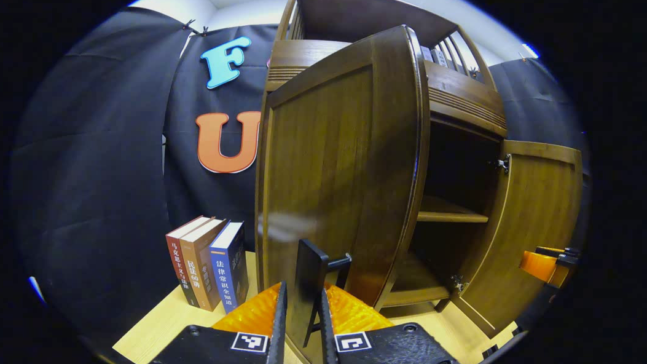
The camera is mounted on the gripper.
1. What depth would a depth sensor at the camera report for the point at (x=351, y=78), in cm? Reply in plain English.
The depth of the point at (x=351, y=78) is 14.6 cm.
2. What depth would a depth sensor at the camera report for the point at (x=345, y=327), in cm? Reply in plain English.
The depth of the point at (x=345, y=327) is 7.2 cm.
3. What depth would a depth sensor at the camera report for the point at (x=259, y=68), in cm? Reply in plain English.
The depth of the point at (x=259, y=68) is 65.9 cm.
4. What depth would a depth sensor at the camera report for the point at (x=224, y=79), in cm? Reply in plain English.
The depth of the point at (x=224, y=79) is 64.8 cm.
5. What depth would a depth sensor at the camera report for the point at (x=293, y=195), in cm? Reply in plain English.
The depth of the point at (x=293, y=195) is 23.4 cm.
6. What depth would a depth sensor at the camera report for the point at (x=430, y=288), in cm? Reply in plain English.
The depth of the point at (x=430, y=288) is 43.1 cm.
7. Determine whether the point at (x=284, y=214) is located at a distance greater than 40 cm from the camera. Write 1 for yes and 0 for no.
0
